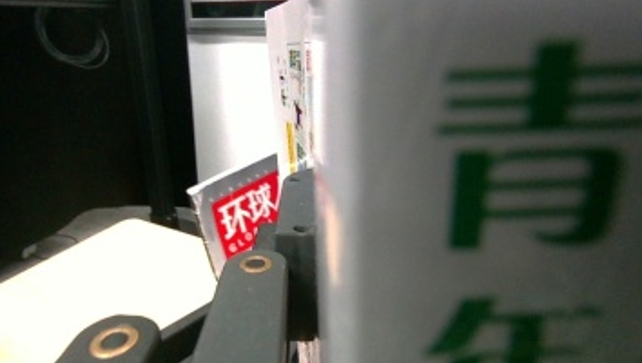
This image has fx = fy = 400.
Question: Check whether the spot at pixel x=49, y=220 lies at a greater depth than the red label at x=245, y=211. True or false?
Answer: True.

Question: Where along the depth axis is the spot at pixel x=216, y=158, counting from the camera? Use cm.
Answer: 199.2 cm.

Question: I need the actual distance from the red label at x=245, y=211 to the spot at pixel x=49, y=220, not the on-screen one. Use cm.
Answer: 164.3 cm.

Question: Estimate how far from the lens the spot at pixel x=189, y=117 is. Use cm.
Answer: 166.3 cm.

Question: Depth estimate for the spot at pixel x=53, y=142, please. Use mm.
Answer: 1501 mm.

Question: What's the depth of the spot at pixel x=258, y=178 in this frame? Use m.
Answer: 0.327 m.

